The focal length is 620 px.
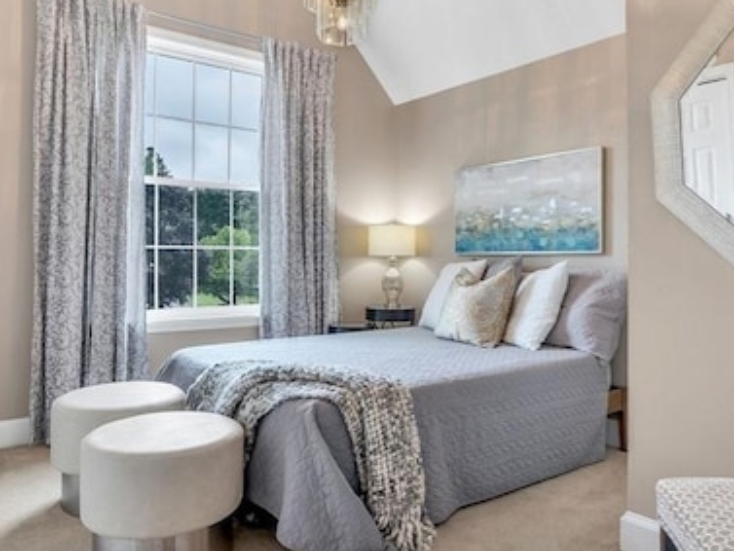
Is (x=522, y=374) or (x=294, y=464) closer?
(x=294, y=464)

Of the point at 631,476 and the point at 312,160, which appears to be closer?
the point at 631,476

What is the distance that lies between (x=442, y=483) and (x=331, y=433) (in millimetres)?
569

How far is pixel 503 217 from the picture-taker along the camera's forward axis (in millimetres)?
4321

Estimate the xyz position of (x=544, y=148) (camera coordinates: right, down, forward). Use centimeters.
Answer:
(121, -86, 411)

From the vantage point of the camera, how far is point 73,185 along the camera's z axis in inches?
147

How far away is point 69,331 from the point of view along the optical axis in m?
3.72

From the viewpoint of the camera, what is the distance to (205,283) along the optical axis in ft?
14.9

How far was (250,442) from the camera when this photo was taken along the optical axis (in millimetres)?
2368

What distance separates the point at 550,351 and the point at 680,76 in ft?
5.34

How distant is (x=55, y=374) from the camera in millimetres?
3683

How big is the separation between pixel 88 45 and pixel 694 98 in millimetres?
3422

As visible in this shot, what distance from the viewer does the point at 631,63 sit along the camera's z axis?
2.18 metres

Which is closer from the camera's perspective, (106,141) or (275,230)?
(106,141)

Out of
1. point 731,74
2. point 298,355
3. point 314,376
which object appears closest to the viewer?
point 731,74

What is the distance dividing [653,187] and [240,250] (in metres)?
3.25

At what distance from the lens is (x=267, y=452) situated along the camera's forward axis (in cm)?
229

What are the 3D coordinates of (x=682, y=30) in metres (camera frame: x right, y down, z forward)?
(1.08, -0.84, 2.03)

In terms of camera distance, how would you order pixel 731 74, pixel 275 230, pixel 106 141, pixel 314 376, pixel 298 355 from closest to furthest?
pixel 731 74 → pixel 314 376 → pixel 298 355 → pixel 106 141 → pixel 275 230

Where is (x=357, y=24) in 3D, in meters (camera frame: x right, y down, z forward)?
(-0.04, -1.18, 2.90)

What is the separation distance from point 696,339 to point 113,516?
77.3 inches

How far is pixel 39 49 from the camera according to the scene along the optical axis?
3.68 meters

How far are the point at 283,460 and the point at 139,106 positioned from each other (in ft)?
9.06
